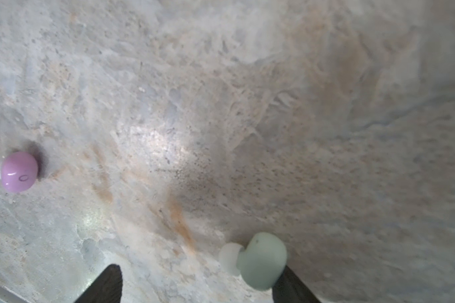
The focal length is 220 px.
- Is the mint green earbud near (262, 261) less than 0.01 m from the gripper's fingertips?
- No
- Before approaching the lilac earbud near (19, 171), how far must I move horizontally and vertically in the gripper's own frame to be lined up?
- 0.089 m left, 0.027 m up
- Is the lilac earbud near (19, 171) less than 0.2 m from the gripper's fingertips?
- Yes
